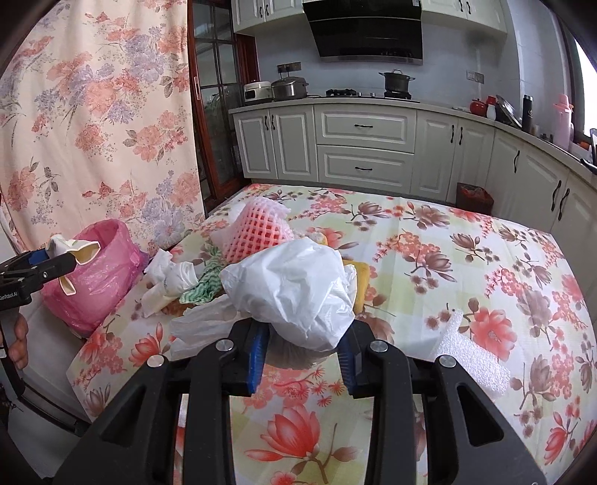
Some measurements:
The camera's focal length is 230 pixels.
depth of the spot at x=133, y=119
It's roughly 45.3 cm from the lens.
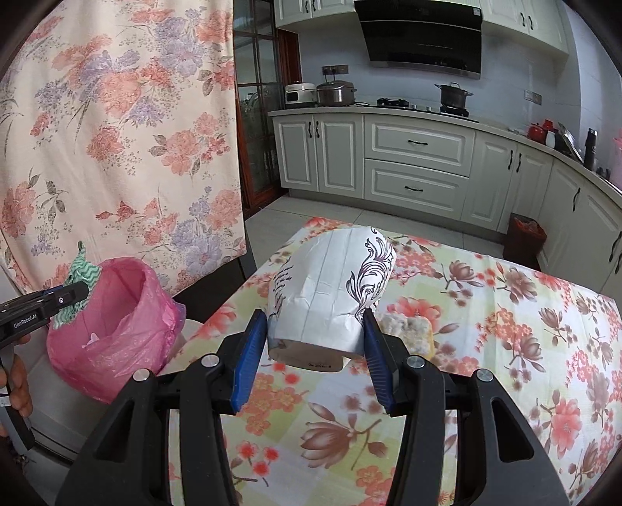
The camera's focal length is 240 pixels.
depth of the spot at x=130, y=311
It's roughly 37.4 cm from the lens.
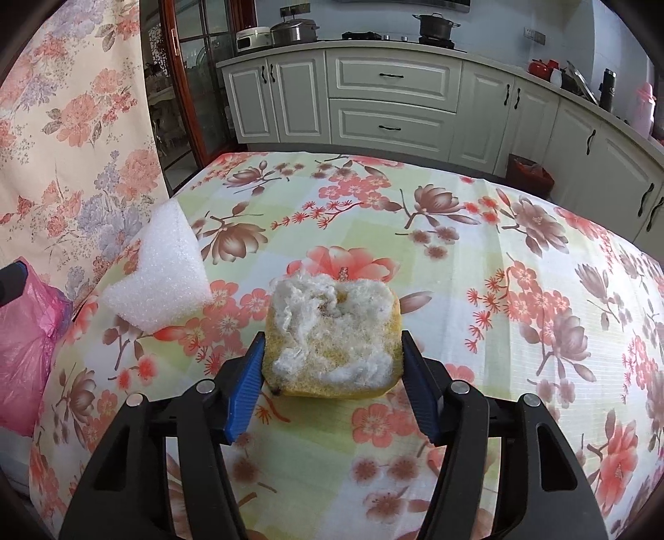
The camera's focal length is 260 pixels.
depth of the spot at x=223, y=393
It's roughly 6.9 cm from the lens.
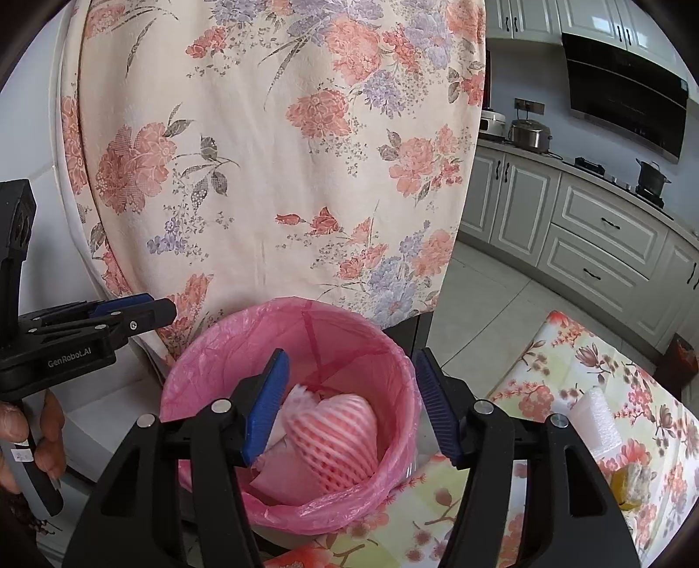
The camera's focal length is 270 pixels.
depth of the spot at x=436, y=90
It's roughly 36.1 cm from the lens.
